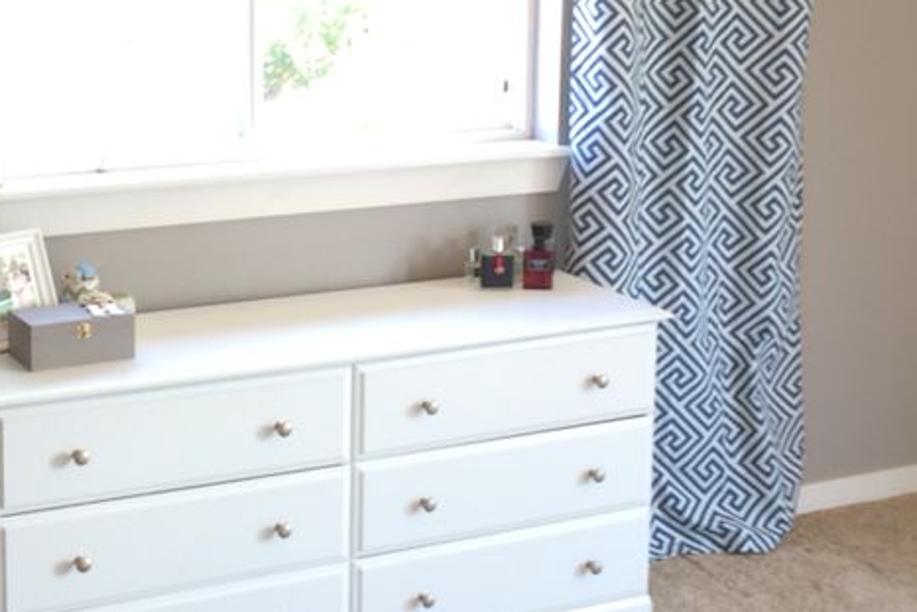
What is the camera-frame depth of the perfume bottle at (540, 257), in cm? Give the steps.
Opposite edges: (539, 222), (538, 291)
Actual span parallel to the image plane ≈ 15.1 cm
Span in pixels = √((539 - 538)² + (291 - 222)²) = 69 px
Focal length ≈ 1580 px
Depth = focal length · actual span / span in pixels = 1580 · 15.1 / 69 = 345.8 cm
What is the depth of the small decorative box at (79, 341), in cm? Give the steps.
Opposite edges: (7, 343), (135, 327)
Actual span parallel to the image plane ≈ 23.8 cm
Span in pixels = √((135 - 7)² + (343 - 327)²) = 129 px
Depth = focal length · actual span / span in pixels = 1580 · 23.8 / 129 = 291.5 cm
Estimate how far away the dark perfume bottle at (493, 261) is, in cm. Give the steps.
Opposite edges: (496, 234), (496, 289)
Actual span parallel to the image plane ≈ 12.1 cm
Span in pixels = 289 - 234 = 55 px
Depth = focal length · actual span / span in pixels = 1580 · 12.1 / 55 = 347.6 cm
